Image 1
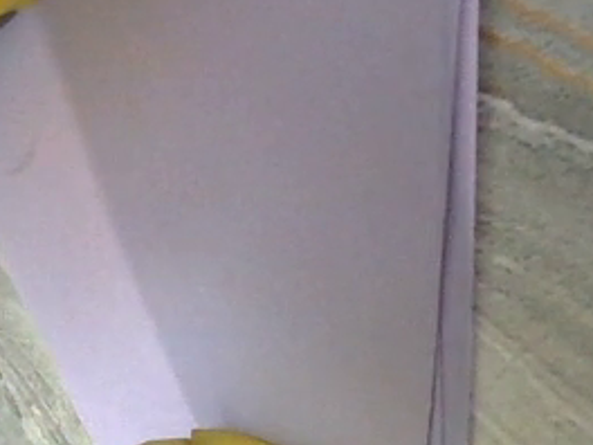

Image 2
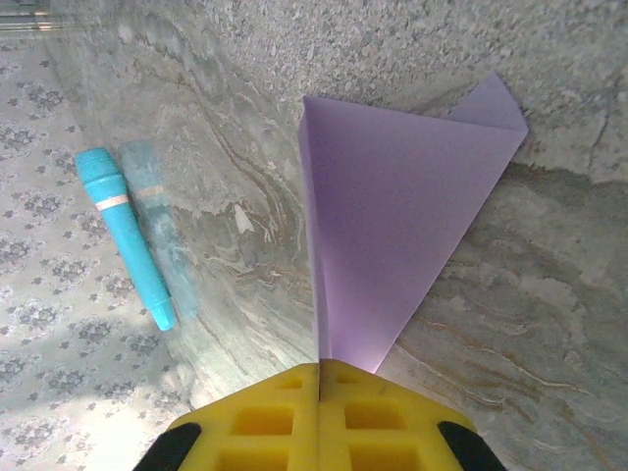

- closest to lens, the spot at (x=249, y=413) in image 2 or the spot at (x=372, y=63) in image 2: the spot at (x=249, y=413) in image 2
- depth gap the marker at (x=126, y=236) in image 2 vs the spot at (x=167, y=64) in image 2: 9 inches
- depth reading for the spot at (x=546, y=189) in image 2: 3 inches
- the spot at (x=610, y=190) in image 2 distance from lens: 3 inches
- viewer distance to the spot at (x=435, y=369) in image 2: 5 inches
